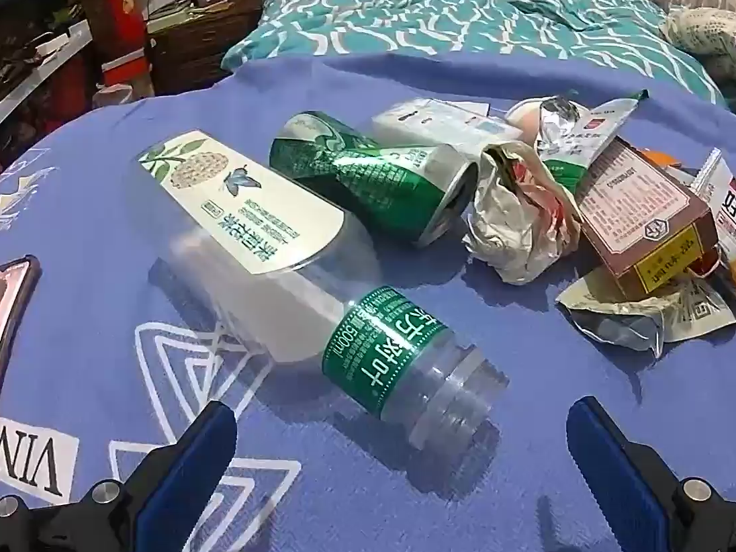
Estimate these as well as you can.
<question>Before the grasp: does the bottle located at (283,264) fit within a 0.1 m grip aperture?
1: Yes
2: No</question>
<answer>1</answer>
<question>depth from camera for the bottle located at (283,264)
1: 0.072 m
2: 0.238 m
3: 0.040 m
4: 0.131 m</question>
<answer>4</answer>
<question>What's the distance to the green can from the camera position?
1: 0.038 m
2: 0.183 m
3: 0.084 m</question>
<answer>2</answer>
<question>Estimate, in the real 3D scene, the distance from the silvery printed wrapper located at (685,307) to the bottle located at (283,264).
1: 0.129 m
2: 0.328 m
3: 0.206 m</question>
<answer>3</answer>
